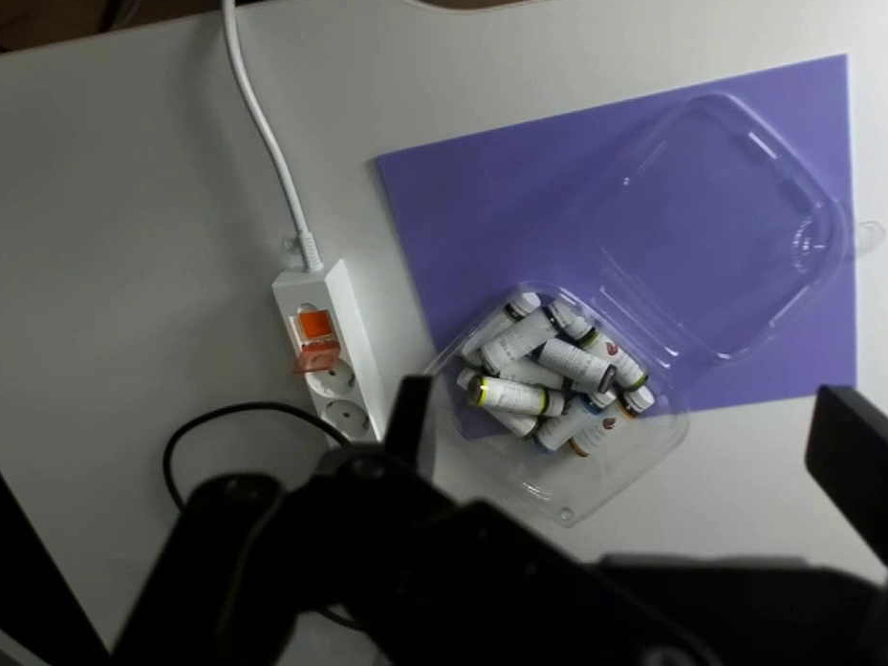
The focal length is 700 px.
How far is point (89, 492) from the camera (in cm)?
70.6
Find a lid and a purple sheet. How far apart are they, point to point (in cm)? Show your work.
Lid: pixel (710, 223), depth ≈ 51.7 cm
Purple sheet: pixel (473, 182), depth ≈ 52.1 cm
Difference across the image ≈ 17.8 cm
Depth difference = 52.1 - 51.7 = 0.4 cm
Distance = sqrt(difference across the image^2 + depth difference^2) = sqrt(17.8^2 + 0.4^2) = 17.8 cm
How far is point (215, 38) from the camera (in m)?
0.496
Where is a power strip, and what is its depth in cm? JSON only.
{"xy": [312, 291], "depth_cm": 53.2}
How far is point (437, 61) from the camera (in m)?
0.487
